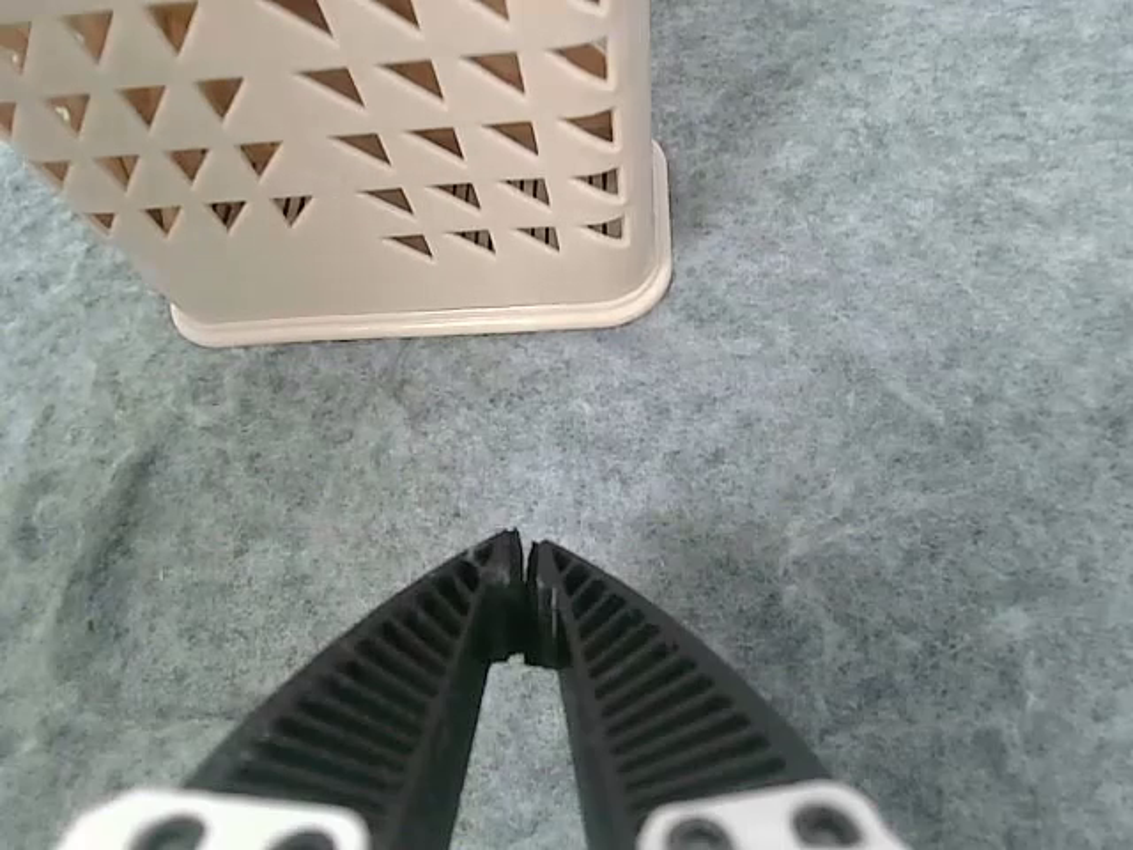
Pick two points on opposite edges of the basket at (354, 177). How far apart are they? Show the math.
Actual size ≈ 15.2 cm
Edge pixels: (41, 173), (668, 173)
Apparent size = 668 - 41 = 627 px
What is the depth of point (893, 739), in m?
0.155
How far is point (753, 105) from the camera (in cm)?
24.1
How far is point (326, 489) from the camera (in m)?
0.195
